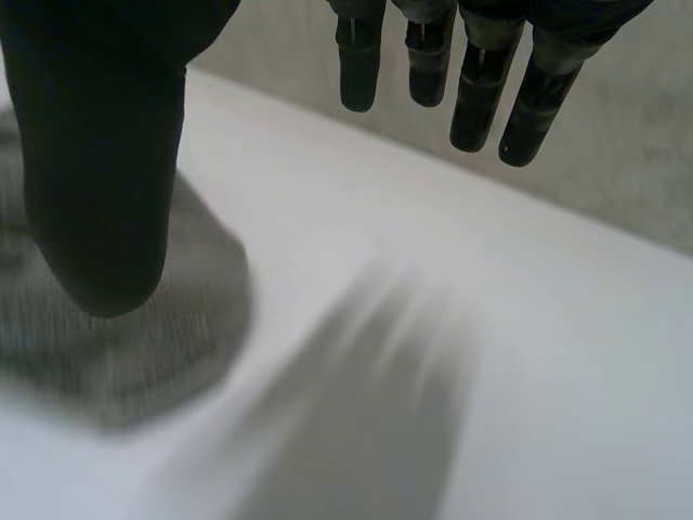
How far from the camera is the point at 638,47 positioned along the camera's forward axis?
510 mm

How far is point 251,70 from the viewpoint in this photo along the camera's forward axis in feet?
2.438

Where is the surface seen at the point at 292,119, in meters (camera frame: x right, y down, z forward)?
(-0.075, -0.207, 0.647)

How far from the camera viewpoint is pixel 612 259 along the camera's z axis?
51.0cm

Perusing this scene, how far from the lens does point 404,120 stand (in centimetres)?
66.4

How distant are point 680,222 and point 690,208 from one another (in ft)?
0.068

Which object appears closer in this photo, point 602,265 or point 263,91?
point 602,265

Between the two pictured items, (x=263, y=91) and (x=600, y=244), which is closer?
(x=600, y=244)

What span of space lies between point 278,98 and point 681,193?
61.0 cm

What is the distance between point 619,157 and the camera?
0.561m

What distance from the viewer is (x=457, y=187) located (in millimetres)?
572

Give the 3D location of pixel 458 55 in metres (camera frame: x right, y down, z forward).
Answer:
(0.163, -0.283, 0.598)

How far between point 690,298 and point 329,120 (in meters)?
0.536

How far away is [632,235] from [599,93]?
0.648ft

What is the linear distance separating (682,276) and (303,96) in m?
0.600

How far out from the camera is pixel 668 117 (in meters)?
0.524

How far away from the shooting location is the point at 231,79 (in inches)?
30.11

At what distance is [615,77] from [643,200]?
0.548 ft

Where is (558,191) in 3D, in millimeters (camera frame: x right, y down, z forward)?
(309, -94, 609)

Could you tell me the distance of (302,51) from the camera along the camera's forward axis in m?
0.690
